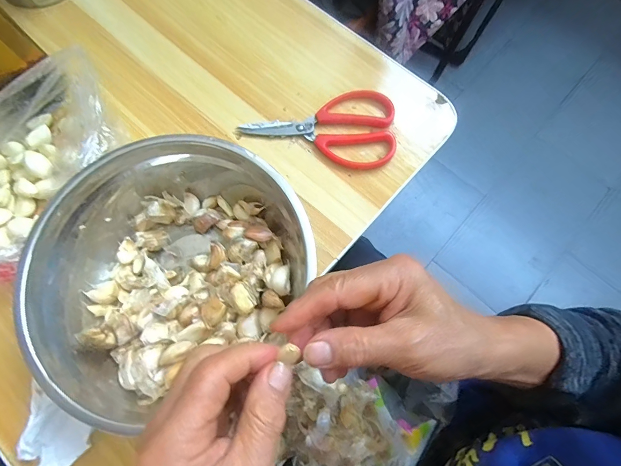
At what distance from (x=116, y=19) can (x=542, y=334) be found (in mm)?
611

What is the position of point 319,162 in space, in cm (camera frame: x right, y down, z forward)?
(1.0, -8.2, 39.7)

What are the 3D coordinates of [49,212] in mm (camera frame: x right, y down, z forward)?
(-235, -19, 305)

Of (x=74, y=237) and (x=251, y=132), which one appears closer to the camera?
(x=74, y=237)

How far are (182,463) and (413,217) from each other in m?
1.08

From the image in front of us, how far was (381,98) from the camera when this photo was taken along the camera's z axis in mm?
408

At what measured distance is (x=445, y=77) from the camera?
1.27 meters

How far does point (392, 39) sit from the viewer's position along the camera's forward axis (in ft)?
2.98

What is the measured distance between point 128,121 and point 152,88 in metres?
0.06

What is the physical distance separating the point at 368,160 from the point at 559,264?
1025 millimetres

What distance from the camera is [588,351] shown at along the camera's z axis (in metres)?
0.25

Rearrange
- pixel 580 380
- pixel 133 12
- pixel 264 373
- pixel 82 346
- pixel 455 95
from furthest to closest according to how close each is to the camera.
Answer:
1. pixel 455 95
2. pixel 133 12
3. pixel 82 346
4. pixel 580 380
5. pixel 264 373

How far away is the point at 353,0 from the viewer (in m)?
0.80

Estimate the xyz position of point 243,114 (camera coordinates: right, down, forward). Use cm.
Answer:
(-8.2, -14.7, 41.7)

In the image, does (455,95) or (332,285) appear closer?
(332,285)

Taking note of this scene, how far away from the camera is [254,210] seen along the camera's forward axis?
354mm

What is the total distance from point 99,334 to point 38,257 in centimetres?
8.7

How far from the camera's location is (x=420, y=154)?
397mm

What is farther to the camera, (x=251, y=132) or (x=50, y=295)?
(x=251, y=132)

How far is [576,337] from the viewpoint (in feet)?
0.83

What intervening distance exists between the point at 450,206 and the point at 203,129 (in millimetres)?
952

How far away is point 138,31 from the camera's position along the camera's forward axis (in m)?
0.46

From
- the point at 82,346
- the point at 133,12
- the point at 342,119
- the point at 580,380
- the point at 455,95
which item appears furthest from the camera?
the point at 455,95
